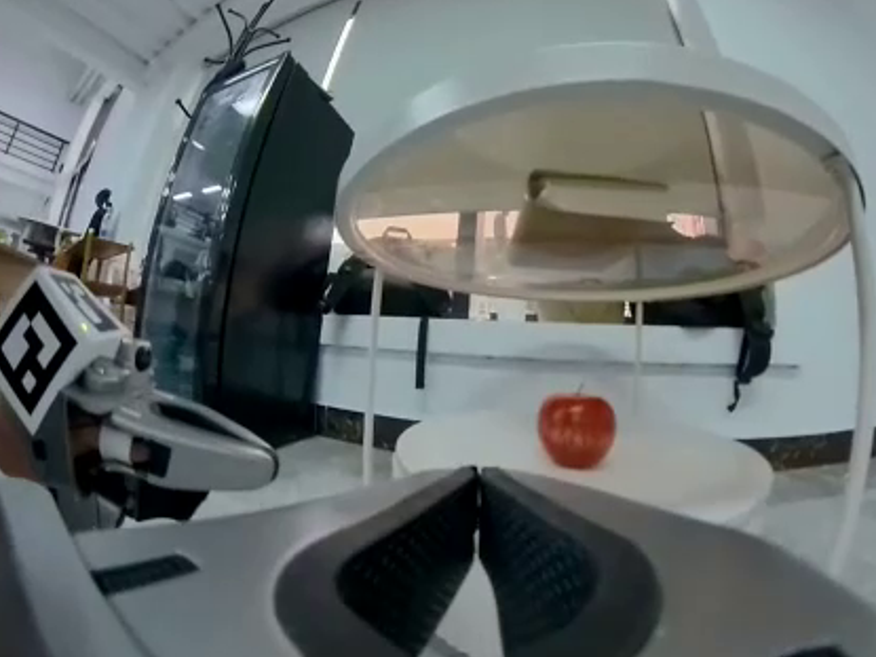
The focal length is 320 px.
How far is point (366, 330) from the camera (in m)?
0.928
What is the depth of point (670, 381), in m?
0.746
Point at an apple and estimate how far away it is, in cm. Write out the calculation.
Position in the image: (579, 429)
Edge pixels: (539, 432), (615, 432)
Apparent span = 615 - 539 = 76 px
Physical span: about 7.3 cm
Depth = focal length * physical span / apparent span = 320 * 7.3 / 76 = 30.7 cm
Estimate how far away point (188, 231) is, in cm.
63.1
